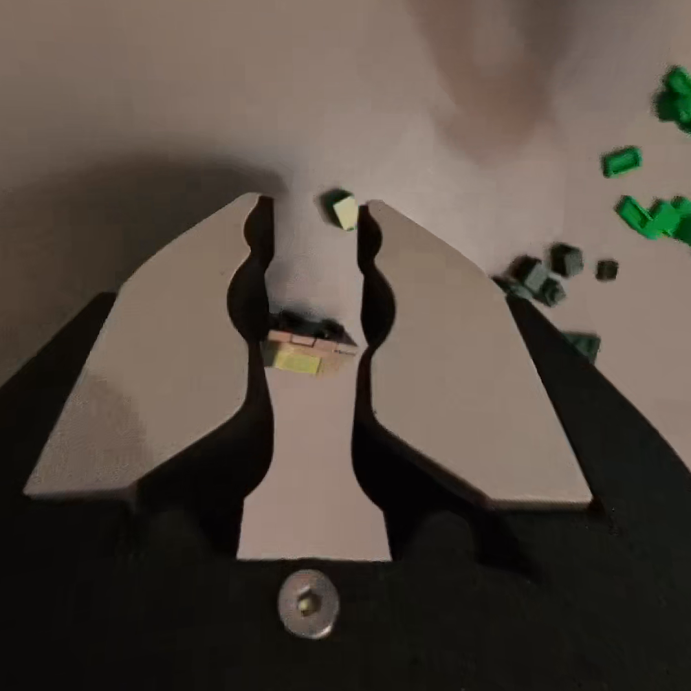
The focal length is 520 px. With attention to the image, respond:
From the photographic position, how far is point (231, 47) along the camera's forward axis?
0.139 meters

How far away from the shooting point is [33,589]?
58 millimetres

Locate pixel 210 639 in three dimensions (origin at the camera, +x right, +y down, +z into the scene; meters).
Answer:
(-0.012, 0.025, 0.053)

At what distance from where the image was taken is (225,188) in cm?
15.7

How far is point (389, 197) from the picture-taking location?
177 millimetres

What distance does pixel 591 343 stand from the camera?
0.233 metres

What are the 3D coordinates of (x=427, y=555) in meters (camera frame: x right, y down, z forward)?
(0.008, 0.021, 0.063)

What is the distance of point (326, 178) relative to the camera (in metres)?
0.166

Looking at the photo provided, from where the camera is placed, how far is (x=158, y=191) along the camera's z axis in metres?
0.150

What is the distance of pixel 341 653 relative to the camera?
0.053 meters

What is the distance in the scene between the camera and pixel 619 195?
0.211 metres

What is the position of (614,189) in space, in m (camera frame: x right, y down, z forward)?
(0.108, -0.066, 0.209)
